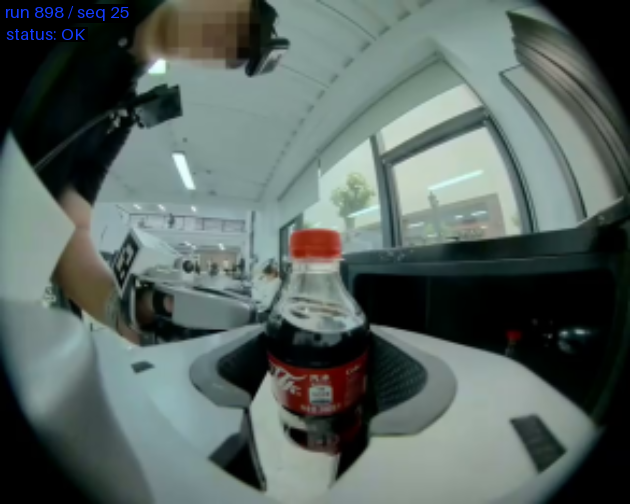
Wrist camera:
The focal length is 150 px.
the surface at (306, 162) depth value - 6.9 feet.
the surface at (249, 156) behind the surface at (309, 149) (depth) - 1.1 feet.
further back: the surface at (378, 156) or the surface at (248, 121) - The surface at (248, 121).
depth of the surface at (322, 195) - 6.2 feet.
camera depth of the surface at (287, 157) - 6.9 feet.
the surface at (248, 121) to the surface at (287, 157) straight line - 2.6 feet.
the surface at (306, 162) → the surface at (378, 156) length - 4.5 feet.
